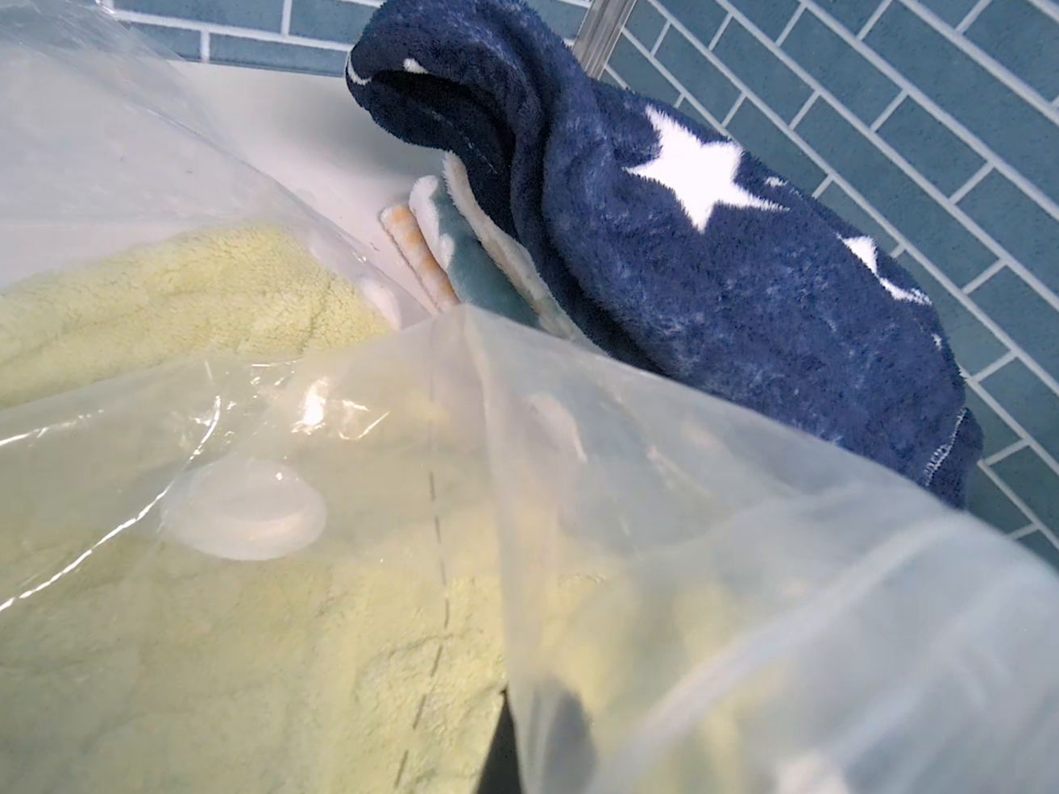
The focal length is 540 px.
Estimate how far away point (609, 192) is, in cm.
25.4
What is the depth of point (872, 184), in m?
0.502
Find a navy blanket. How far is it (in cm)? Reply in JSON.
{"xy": [697, 265], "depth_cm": 24.8}
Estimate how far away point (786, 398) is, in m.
0.237
